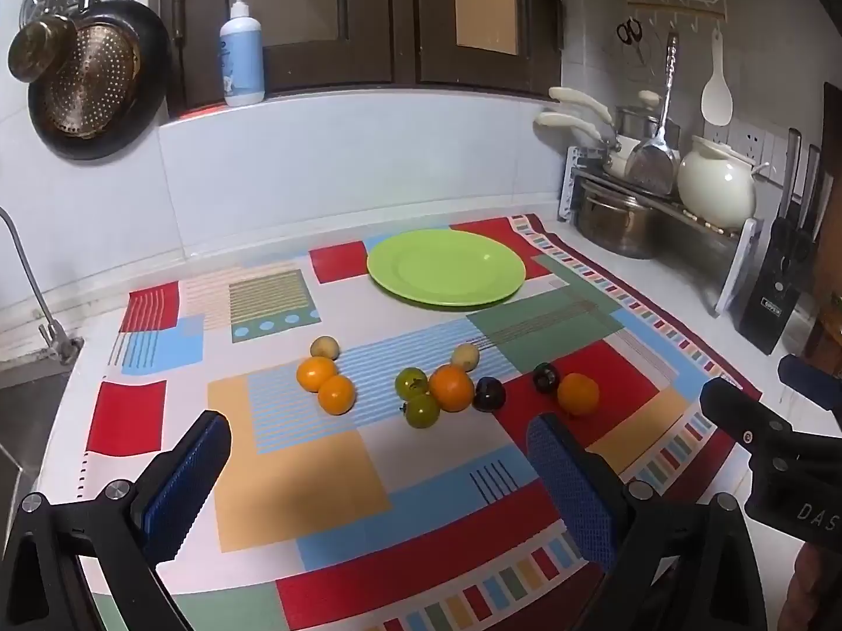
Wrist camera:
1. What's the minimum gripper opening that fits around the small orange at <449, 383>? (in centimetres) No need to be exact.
3 cm, roughly.
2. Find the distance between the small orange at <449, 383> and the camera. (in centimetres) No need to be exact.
About 28 cm from the camera.
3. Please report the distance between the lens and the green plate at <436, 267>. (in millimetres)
Roughly 494 mm.
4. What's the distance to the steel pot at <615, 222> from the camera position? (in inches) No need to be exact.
21 in or so.
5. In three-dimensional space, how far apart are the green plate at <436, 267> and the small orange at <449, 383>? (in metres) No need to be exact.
Roughly 0.25 m.
